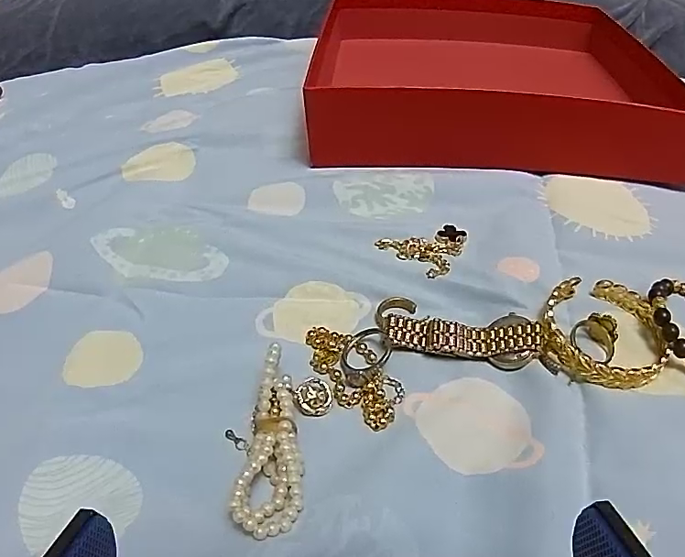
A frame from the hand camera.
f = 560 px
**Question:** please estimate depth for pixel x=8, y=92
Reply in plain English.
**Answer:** Roughly 0.474 meters.

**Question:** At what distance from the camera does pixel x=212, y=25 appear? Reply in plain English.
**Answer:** About 0.867 meters.

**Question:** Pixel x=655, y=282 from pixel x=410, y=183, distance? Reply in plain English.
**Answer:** Approximately 0.134 meters.

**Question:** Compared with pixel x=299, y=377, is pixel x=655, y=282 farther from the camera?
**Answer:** Yep.

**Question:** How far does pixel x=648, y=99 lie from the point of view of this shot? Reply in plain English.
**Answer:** It's about 0.362 meters away.

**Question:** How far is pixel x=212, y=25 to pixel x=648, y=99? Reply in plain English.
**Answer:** Straight line: 0.727 meters.

